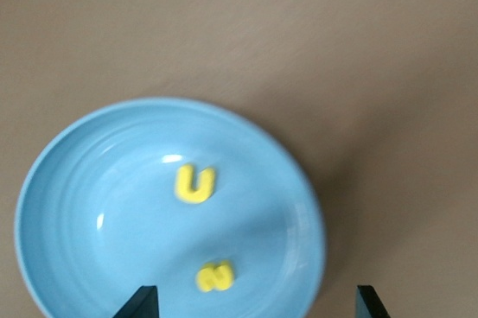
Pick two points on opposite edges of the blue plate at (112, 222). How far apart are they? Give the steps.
Physical size: about 19.4 cm
Edges: (15, 234), (323, 234)
Size in pixels = 323 - 15 = 308 px
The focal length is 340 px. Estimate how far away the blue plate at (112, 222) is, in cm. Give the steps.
Distance = focal length * physical size / size in pixels = 340 * 19.4 / 308 = 21.4 cm
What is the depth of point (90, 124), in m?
0.20
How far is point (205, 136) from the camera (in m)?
0.21
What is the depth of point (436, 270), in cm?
25.0
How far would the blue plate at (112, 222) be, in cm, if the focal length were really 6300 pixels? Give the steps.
Distance = focal length * physical size / size in pixels = 6300 * 19.4 / 308 = 396.8 cm
